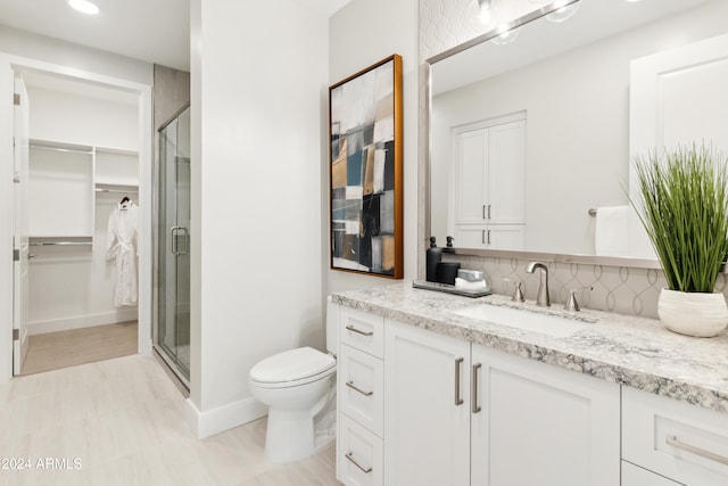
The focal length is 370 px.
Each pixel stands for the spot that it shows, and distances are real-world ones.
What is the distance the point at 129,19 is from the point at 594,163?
10.4ft

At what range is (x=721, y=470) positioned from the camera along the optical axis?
69 centimetres

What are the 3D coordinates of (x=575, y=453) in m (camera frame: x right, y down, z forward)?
(0.51, 0.51, 0.89)

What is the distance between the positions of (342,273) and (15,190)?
100 inches

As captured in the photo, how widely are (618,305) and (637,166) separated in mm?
484

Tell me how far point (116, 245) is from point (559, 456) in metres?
4.76

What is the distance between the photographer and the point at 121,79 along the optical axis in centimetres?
319

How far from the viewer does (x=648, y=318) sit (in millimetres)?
1222

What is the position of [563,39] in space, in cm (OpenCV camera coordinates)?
(77, -79, 142)

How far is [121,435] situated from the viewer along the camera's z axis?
208 centimetres

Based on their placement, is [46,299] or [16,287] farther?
[46,299]

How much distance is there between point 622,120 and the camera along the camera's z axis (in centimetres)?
127

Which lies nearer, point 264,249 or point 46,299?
point 264,249

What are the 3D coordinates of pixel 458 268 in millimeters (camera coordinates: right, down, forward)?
(461, 122, 1780)

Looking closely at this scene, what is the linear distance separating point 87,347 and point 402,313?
3642 millimetres

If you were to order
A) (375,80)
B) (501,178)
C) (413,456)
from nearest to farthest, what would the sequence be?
1. (413,456)
2. (501,178)
3. (375,80)

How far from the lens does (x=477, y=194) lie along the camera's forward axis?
68.3 inches

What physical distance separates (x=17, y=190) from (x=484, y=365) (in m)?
3.50

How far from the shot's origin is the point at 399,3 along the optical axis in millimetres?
2033

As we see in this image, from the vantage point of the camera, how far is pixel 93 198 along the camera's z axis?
409 centimetres

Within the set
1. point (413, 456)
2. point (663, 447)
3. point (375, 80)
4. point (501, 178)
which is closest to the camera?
point (663, 447)

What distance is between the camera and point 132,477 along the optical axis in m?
1.73
